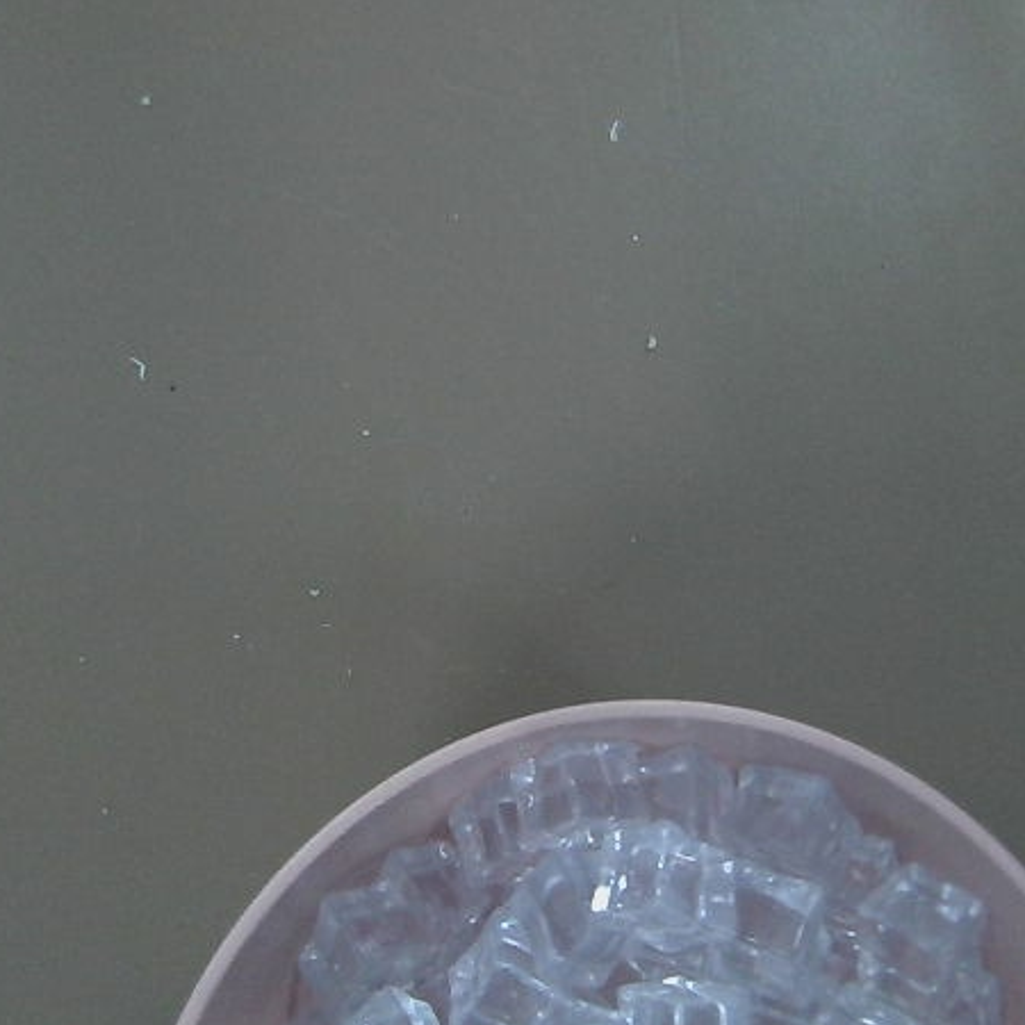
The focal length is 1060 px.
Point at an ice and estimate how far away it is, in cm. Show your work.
Position in the image: (677, 1017)
Endpoints: (625, 1015), (748, 1015)
Size in the image = 748 - 625 = 123 px
Real size ≈ 2.7 cm
Depth = focal length × real size / size in the image = 1060 × 2.7 / 123 = 23.3 cm
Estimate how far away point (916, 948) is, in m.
0.238
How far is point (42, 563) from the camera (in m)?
0.304
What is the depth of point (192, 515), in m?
0.310
